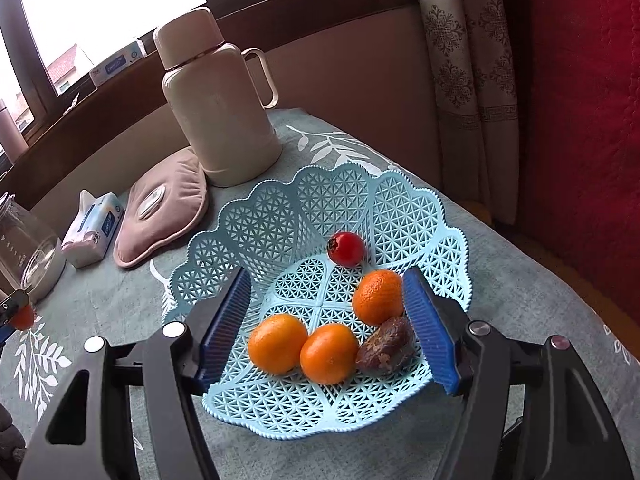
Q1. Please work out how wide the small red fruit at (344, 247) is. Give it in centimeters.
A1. 2.9 centimeters

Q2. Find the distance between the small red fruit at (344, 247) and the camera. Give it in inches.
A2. 9.0 inches

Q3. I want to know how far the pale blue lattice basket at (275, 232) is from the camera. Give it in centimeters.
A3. 26.9 centimeters

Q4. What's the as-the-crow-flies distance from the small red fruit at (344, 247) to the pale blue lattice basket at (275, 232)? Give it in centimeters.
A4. 7.4 centimeters

